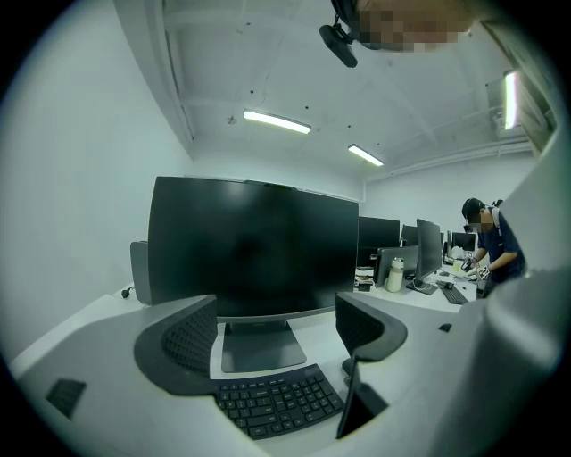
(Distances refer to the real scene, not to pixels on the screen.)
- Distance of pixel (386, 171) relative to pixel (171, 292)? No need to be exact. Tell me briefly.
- That's roughly 5.1 meters.
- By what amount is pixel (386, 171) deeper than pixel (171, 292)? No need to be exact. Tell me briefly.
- Just about 3.2 meters.
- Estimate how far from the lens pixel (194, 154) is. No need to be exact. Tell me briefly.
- Approximately 2.7 meters.
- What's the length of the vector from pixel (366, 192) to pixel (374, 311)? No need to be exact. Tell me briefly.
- I get 5.2 meters.
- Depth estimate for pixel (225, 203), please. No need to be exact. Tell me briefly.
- The depth is 0.3 meters.
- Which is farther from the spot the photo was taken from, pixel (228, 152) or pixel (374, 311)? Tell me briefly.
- Pixel (228, 152), it's more distant.
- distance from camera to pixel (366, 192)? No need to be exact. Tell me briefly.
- 4.2 meters.
